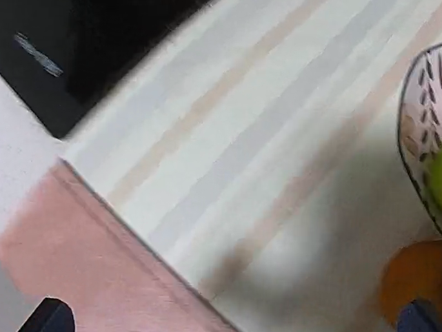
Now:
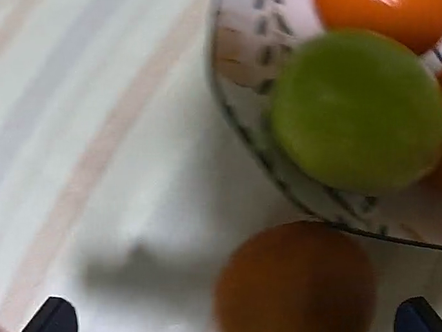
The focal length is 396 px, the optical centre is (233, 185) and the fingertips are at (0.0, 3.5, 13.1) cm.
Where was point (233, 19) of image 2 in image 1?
[409, 110]
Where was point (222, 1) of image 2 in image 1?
[404, 97]
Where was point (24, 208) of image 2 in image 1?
[240, 212]
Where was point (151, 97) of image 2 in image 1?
[346, 151]
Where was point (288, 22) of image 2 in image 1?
[437, 115]
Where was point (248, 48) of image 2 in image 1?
[416, 130]
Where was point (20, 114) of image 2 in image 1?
[245, 142]
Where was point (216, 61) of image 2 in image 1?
[401, 136]
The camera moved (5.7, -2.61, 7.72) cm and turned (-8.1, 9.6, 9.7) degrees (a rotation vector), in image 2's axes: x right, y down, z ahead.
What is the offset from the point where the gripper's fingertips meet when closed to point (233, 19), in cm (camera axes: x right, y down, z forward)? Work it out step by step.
Match in image 1: (409, 110)
Lens distortion: too large to triangulate
Estimated depth: about 14.3 cm
Right of the camera: about 0.0 cm
Down from the camera: about -6.4 cm
Offset = (right, down, depth) - fingertips = (0.0, -6.4, 14.3) - (0.0, 3.5, 13.1) = (0.0, -9.9, 1.2) cm
Between the fingers? no
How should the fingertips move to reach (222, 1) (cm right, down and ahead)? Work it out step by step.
Match in image 1: (404, 97)
Lens distortion: too large to triangulate
Estimated depth: about 14.0 cm
Right of the camera: about -0.4 cm
Down from the camera: about -7.0 cm
Offset = (right, down, depth) - fingertips = (-0.4, -7.0, 14.0) - (0.0, 3.5, 13.1) = (-0.4, -10.5, 0.9) cm
Between the fingers? no
